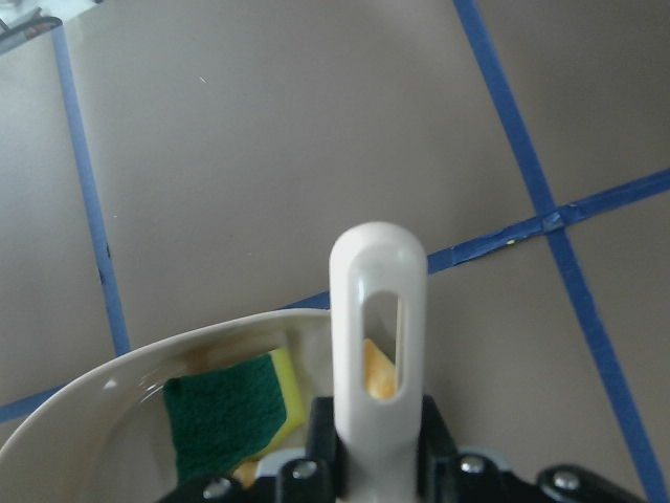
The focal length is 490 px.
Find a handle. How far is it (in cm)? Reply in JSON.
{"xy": [378, 257], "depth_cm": 12.8}
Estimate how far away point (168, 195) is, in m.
0.29
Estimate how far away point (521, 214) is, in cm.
24.4
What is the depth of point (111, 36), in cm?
31.9
